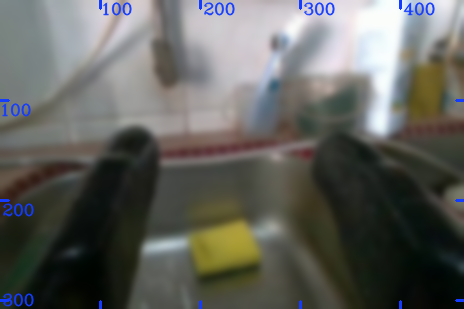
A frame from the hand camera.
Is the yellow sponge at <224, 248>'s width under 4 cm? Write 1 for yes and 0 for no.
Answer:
0
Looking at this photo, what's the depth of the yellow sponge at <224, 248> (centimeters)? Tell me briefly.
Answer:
Around 49.5 cm.
